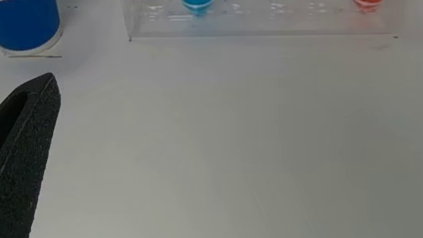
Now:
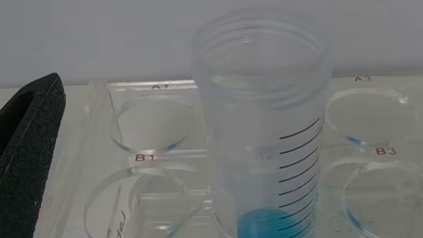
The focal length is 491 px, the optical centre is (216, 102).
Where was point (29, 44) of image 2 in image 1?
out of view
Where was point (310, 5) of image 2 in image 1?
out of view
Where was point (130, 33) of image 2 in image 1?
out of view
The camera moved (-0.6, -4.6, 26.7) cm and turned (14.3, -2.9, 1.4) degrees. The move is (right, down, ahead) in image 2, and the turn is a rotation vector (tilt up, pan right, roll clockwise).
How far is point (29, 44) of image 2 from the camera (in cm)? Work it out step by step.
In image 1: out of view, so can't triangulate
Estimated depth ≈ 30.5 cm
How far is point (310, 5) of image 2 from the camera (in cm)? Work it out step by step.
In image 1: out of view, so can't triangulate
Estimated depth ≈ 28.8 cm
